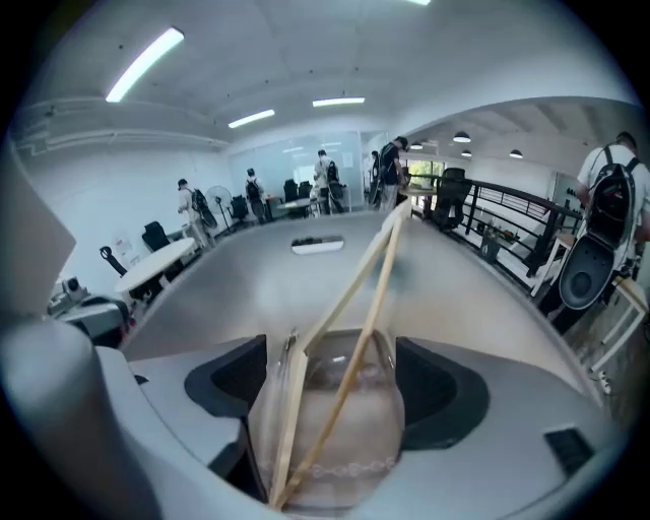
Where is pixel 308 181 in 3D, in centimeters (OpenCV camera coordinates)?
(-66.0, -308.7, 535.4)

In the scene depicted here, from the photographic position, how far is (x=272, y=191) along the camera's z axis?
552.4 centimetres

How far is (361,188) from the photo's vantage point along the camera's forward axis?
17.886 feet

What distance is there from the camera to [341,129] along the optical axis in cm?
435.4

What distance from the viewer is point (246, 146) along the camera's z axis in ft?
15.065

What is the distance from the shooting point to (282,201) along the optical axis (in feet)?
18.777

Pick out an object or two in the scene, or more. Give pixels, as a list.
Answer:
- wooden hanger (349,304)

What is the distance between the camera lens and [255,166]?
4.998 meters

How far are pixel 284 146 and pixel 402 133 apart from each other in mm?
4039

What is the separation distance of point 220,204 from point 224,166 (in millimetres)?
2121

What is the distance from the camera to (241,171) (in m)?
5.053

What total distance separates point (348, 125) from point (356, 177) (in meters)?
1.901

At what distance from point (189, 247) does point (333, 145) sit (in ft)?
18.215

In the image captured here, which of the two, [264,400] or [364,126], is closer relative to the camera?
[264,400]

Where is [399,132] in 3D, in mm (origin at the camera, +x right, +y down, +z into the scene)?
(2419, -4296, 3852)

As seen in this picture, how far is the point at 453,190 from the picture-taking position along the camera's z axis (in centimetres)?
169.7
